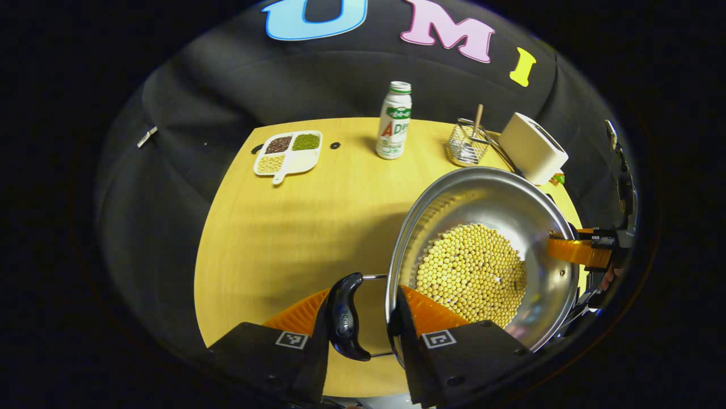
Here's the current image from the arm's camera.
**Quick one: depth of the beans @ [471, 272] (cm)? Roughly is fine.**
approximately 18 cm

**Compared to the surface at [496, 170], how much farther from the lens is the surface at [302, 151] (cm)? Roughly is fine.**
approximately 23 cm

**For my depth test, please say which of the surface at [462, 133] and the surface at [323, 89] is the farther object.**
the surface at [323, 89]

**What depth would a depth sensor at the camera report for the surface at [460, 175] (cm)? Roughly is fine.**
approximately 17 cm

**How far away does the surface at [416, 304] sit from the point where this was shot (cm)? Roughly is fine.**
approximately 10 cm

